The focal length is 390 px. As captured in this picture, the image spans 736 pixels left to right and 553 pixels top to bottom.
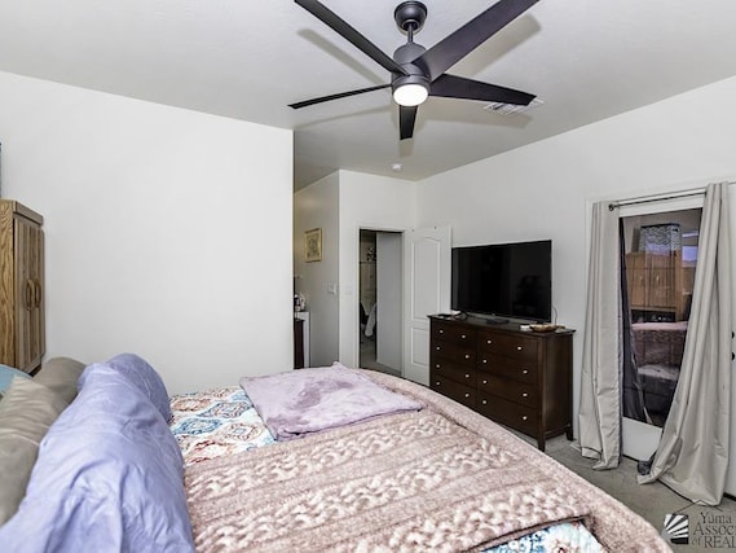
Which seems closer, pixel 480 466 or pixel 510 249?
pixel 480 466

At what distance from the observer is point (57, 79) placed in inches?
101

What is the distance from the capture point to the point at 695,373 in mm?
2409

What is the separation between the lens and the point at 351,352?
4.74 m

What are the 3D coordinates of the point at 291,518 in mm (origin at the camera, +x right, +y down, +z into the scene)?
(-206, 654, 1059)

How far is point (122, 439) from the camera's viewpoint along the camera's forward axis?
989mm

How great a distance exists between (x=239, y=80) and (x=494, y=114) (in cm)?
187

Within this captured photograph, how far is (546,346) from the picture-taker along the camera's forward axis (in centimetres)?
305

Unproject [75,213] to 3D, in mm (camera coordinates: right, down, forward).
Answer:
(-2001, -434, 2702)

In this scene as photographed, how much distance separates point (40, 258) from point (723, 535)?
4.33m

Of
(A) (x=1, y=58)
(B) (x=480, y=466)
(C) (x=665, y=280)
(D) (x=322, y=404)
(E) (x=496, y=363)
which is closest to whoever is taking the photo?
(B) (x=480, y=466)

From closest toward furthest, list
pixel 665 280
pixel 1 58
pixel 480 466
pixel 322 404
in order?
pixel 480 466 < pixel 322 404 < pixel 1 58 < pixel 665 280

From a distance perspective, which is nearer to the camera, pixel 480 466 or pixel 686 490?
pixel 480 466

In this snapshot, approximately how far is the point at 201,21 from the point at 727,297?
10.9 feet

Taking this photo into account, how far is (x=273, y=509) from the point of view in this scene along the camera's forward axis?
1099mm

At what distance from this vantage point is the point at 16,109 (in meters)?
2.54

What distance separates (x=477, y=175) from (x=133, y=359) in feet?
11.9

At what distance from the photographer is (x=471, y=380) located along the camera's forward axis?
3600 millimetres

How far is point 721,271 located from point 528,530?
7.59 ft

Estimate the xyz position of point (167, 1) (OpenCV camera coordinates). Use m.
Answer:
(-0.92, -1.25, 1.80)

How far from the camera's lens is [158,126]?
2924 millimetres

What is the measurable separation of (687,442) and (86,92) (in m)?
4.59
